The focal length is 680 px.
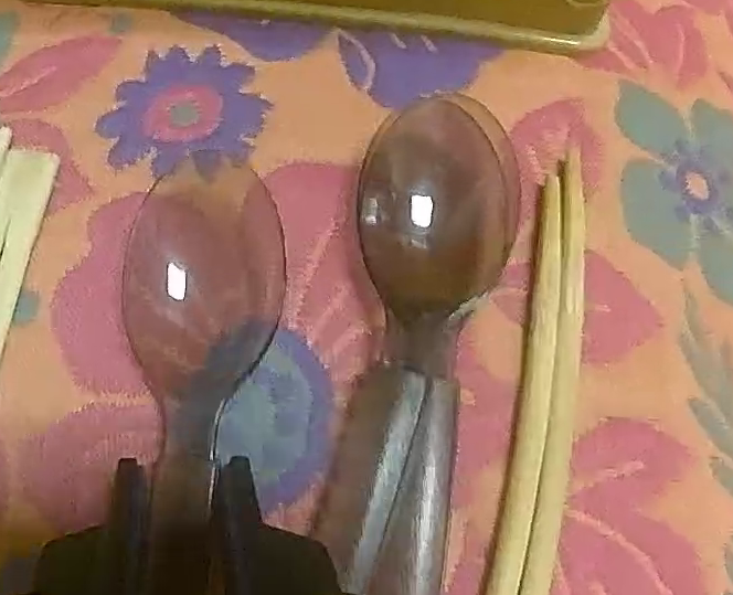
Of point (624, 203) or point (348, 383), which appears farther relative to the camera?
point (624, 203)

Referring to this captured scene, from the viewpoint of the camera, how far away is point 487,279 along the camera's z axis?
0.14 m

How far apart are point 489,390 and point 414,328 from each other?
0.02 metres

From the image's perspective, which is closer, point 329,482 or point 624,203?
point 329,482

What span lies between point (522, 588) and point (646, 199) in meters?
0.10

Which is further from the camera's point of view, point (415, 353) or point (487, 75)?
point (487, 75)

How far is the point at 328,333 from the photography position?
0.463 ft

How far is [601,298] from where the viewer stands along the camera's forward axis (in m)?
0.15

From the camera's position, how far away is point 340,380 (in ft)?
0.45

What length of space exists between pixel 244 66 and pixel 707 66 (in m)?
0.15

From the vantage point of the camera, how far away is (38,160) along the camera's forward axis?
145mm

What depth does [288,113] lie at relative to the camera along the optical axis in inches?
6.42

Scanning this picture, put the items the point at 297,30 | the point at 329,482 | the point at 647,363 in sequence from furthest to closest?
the point at 297,30
the point at 647,363
the point at 329,482

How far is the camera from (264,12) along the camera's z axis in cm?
17.5

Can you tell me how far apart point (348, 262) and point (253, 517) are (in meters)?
0.07

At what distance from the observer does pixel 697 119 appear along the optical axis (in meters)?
0.18

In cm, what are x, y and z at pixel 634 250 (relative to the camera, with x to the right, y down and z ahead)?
(6.8, -1.2, 16.1)

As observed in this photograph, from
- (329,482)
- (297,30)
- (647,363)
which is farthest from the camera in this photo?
(297,30)

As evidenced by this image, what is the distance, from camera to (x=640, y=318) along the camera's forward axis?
15.3 cm

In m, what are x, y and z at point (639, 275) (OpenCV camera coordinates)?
(0.068, -0.006, 0.158)

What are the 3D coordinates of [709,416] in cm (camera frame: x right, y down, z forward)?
(8.4, 2.6, 14.6)

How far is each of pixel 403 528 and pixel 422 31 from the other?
0.13m
